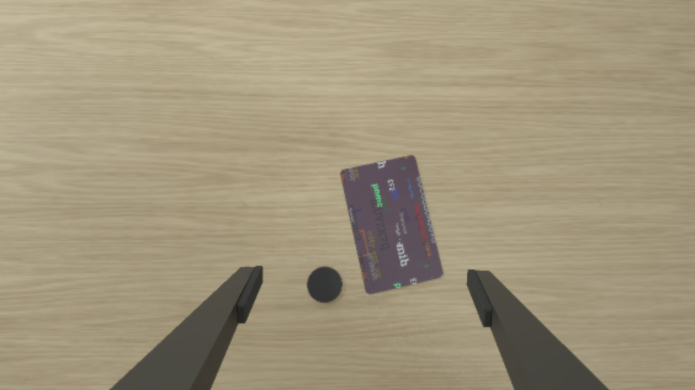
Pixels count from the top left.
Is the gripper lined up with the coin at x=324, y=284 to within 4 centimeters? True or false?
False
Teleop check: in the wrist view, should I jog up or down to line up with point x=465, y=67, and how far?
Looks like 5.5 centimeters up.
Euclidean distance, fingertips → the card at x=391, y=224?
18.1 centimeters away.
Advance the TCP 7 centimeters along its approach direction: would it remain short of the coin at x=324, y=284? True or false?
True
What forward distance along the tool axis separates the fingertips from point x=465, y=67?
Point x=465, y=67: 22.3 centimeters.
